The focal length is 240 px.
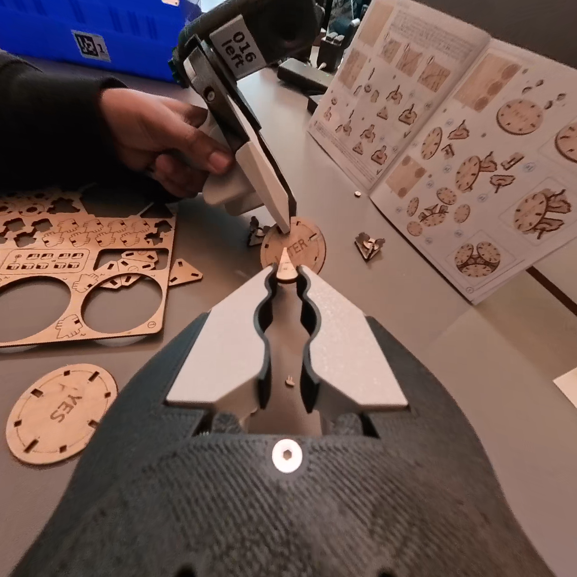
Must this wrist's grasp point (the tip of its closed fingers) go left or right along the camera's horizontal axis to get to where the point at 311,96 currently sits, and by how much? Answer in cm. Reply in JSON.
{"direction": "right", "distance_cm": 4.1}

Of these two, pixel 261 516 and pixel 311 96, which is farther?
pixel 311 96

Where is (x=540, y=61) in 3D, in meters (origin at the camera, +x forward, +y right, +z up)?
(0.200, 0.208, 0.187)

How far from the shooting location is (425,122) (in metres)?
0.27

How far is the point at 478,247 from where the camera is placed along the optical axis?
9.55 inches

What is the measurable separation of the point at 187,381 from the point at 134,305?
15.2 centimetres

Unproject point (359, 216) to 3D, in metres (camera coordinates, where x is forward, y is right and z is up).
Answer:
(0.305, 0.090, 0.091)

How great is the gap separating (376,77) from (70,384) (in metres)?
0.44

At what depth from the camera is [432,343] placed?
0.725ft

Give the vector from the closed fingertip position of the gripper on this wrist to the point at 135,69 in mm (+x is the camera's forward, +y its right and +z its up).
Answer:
(236, -246, 337)

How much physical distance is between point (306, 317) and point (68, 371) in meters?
0.16

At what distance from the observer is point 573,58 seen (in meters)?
0.20

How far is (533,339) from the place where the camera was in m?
0.24

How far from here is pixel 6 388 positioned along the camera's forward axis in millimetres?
146

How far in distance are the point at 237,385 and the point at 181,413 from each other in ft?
0.05

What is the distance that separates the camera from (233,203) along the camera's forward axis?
0.704 ft

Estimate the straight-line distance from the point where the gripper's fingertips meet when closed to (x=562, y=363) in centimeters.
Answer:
29.2

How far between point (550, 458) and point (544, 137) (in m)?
0.26

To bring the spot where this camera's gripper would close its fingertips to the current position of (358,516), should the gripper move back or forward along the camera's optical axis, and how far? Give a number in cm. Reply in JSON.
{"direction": "back", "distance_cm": 11.1}

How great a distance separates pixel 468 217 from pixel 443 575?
0.942 feet

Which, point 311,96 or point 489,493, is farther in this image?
point 311,96

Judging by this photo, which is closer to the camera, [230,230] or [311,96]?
[230,230]

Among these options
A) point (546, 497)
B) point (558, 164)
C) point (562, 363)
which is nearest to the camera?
point (546, 497)

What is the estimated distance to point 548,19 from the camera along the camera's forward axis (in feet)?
0.69

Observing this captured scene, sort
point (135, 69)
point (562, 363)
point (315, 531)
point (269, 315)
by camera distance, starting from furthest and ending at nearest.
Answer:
point (135, 69) → point (562, 363) → point (269, 315) → point (315, 531)

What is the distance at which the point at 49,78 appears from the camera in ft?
0.60

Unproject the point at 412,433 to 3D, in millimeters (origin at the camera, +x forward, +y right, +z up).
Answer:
(57, 29, -34)
